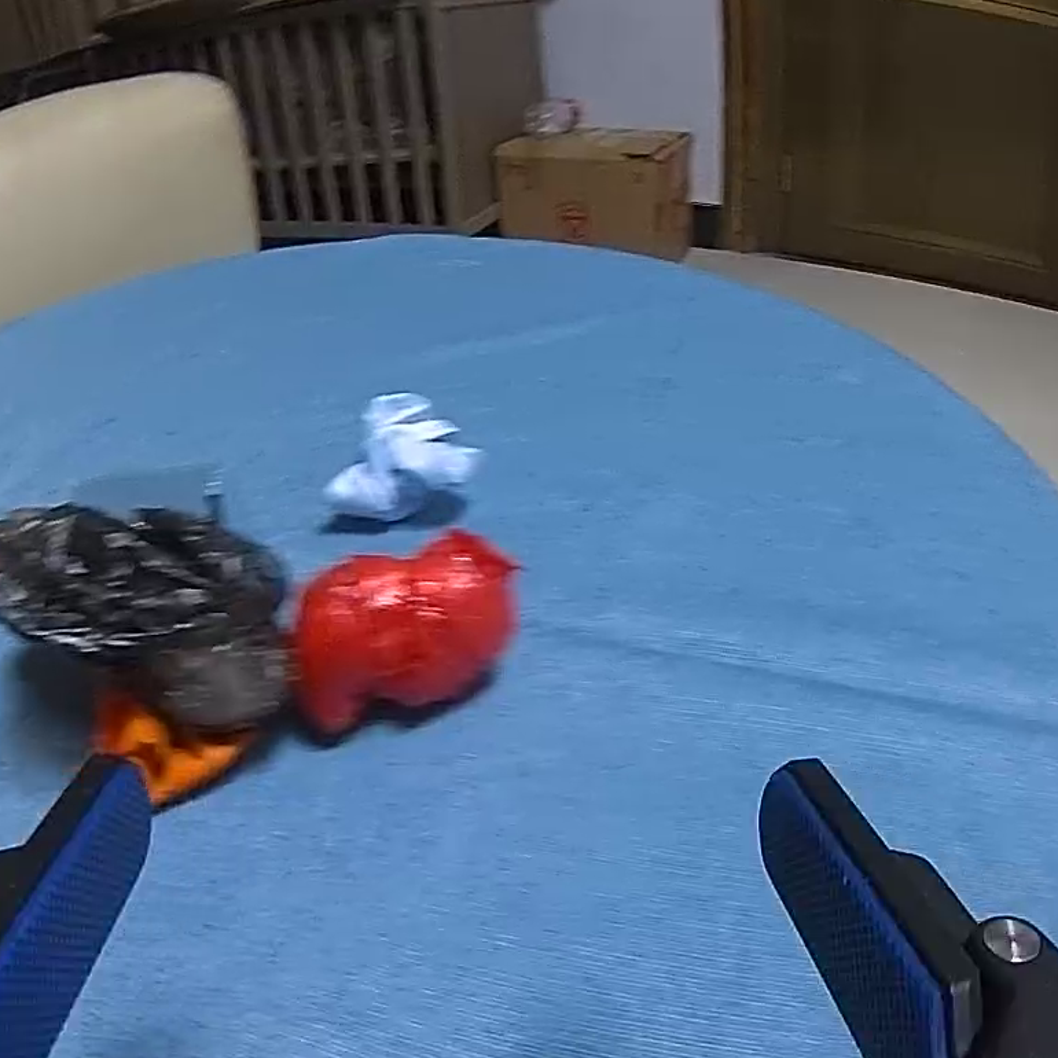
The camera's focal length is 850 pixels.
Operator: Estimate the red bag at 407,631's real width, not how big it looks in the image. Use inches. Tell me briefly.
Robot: Maybe 2.7 inches.
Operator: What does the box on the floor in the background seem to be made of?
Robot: It seems to be made of cardboard.
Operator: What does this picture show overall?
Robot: A two-jawed gripper is held over a round table with a blue cover, where several crumpled items in different colours are lying, with a chair and a door in the background.
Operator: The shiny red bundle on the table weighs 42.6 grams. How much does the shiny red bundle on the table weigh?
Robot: The shiny red bundle weighs 42.6 grams.
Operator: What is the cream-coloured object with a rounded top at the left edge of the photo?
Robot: It is the back of a chair.
